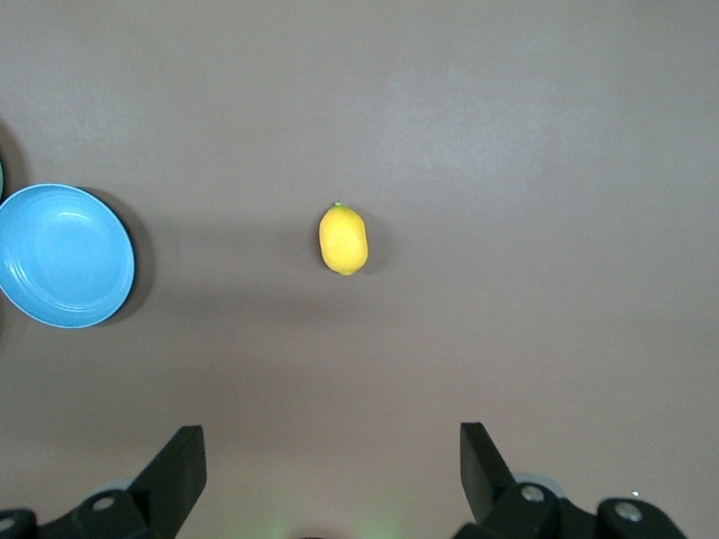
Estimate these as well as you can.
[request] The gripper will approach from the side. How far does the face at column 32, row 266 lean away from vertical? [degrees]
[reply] approximately 72°
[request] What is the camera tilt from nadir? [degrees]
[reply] approximately 12°
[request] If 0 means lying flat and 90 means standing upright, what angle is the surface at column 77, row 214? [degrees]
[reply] approximately 4°
